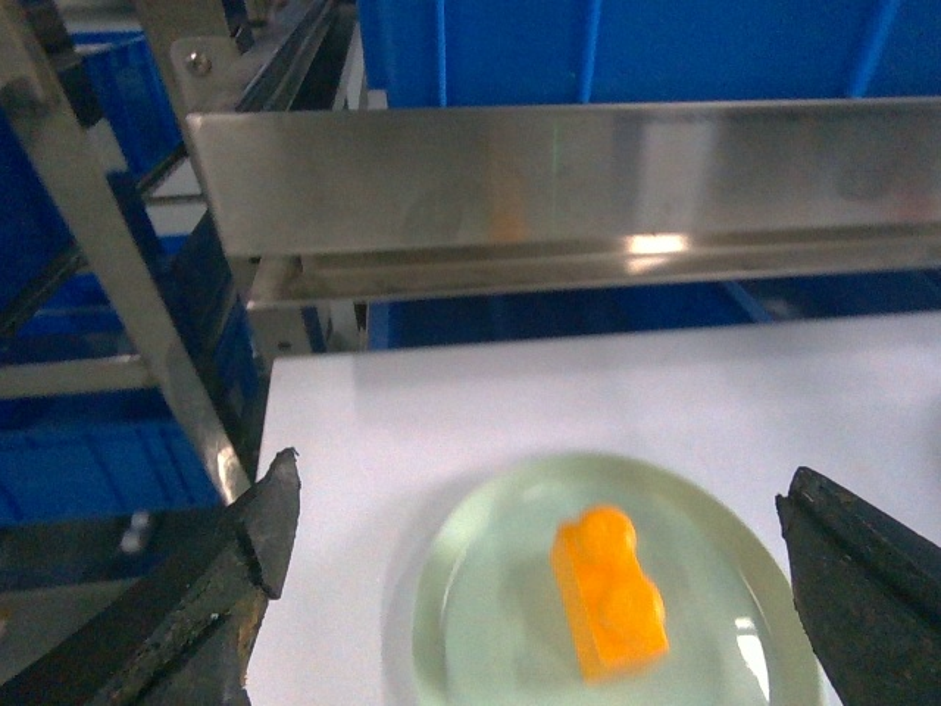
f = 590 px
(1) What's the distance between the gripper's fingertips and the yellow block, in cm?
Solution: 16.5 centimetres
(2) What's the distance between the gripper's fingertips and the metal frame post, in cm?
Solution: 44.8 centimetres
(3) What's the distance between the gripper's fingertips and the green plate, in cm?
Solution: 20.9 centimetres
